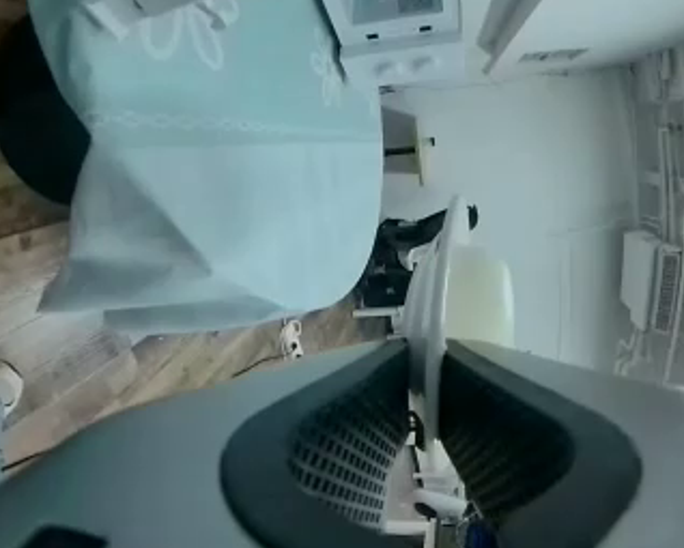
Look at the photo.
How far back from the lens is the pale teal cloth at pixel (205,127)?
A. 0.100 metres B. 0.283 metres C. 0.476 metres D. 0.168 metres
B.
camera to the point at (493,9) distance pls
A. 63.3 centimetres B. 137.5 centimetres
B.
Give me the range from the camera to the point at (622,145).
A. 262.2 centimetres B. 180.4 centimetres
A.
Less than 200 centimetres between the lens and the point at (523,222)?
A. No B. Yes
A.
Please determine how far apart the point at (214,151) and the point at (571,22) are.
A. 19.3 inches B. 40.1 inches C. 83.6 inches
C.
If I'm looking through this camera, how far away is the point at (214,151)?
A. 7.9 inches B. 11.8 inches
B.
